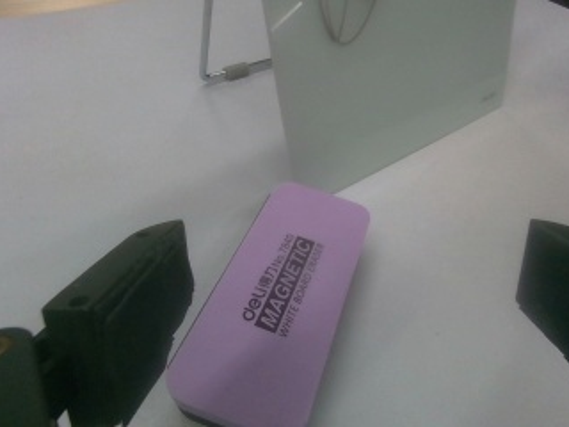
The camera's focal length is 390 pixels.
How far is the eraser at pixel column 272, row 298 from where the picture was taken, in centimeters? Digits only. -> 15.2
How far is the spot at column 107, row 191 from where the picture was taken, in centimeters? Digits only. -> 22.1
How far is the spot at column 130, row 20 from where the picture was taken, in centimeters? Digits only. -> 35.6
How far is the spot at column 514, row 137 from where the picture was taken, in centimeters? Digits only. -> 28.5
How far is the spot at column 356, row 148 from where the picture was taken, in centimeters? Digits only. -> 22.9
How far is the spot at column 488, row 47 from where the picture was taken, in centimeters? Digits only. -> 27.0
